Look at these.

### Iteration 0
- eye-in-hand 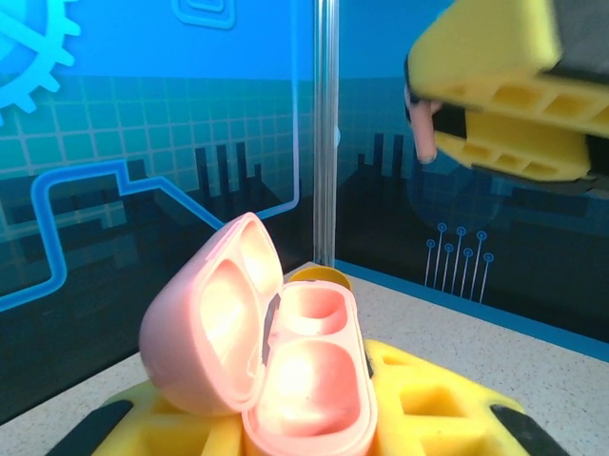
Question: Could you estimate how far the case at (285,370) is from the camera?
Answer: The case at (285,370) sits about 2.7 inches away.

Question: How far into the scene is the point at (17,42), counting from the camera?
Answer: It's about 15.6 inches away.

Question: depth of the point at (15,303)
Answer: The camera is 17.3 inches from the point at (15,303).

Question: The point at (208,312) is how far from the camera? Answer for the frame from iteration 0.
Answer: That's 2.4 inches.


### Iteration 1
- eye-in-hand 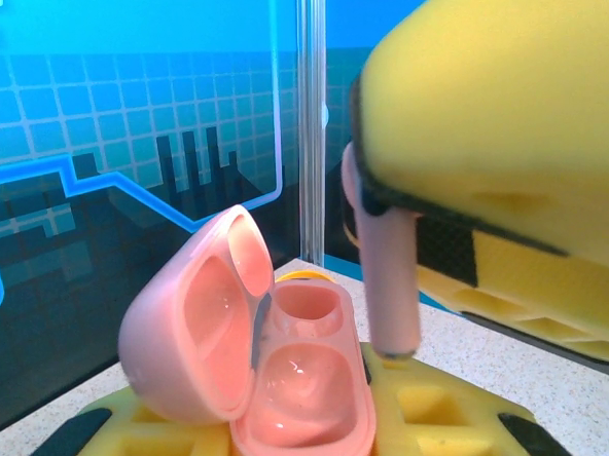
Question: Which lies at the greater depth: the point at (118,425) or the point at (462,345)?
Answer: That would be the point at (462,345).

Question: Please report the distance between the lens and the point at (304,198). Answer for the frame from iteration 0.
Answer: Close to 32.8 inches.

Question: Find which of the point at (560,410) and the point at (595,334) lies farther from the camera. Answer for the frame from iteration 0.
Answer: Looks like the point at (595,334).

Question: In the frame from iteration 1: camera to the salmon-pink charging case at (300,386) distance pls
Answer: Estimated at 2.7 inches.

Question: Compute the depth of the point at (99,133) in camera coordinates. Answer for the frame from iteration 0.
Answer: 18.7 inches, roughly.

